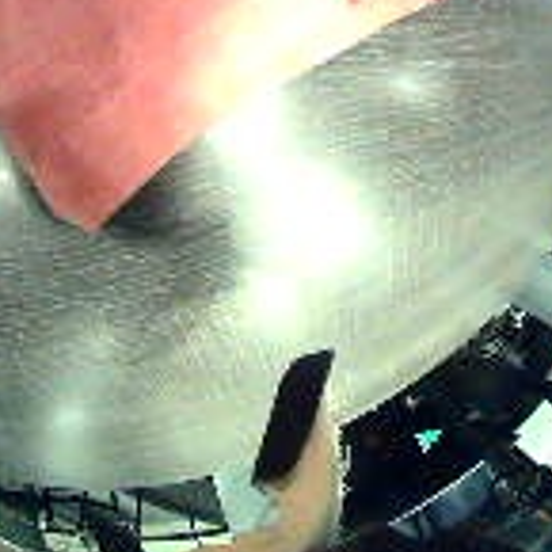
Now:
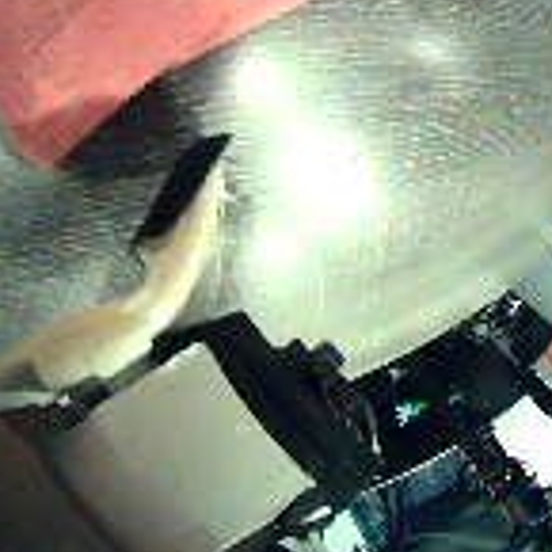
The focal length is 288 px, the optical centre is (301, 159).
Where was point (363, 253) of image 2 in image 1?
[369, 287]
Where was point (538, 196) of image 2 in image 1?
[525, 210]
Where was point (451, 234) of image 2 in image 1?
[448, 258]
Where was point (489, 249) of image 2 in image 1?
[485, 267]
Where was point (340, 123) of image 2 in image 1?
[338, 170]
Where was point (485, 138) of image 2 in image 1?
[468, 167]
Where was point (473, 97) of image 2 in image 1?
[452, 130]
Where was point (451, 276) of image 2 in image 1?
[453, 297]
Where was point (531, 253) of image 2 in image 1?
[526, 264]
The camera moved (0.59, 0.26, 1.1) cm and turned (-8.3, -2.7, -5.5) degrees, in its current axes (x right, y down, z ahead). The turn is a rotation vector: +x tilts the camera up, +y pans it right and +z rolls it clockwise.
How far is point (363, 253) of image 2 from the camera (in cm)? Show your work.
In image 1: (369, 287)
Lens distortion: too large to triangulate
Depth: about 11.6 cm
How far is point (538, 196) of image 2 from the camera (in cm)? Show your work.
In image 1: (525, 210)
Lens distortion: too large to triangulate
Depth: about 16.0 cm
